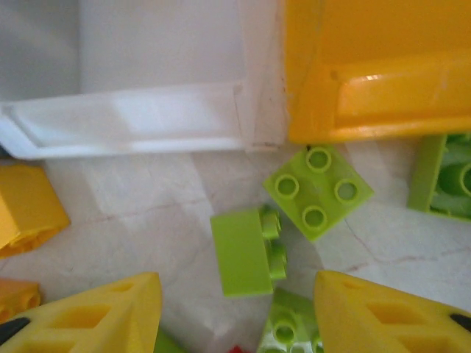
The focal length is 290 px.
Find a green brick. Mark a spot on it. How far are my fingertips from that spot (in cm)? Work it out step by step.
Where the fingertips would meet: at (236, 286), depth ≈ 9.3 cm
Green brick: at (316, 187), depth ≈ 11.5 cm
Forward = object depth − fingertip depth = 11.5 − 9.3 = 2.2 cm
Right of the fingertips ≈ 3.2 cm
Down from the fingertips ≈ -3.1 cm
Distance = √(forward² + right² + down²) = √(2.2² + 3.2² + (-3.1)²) = 5.0 cm
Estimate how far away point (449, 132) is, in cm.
9.6
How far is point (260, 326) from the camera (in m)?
0.138
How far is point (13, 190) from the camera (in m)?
0.141
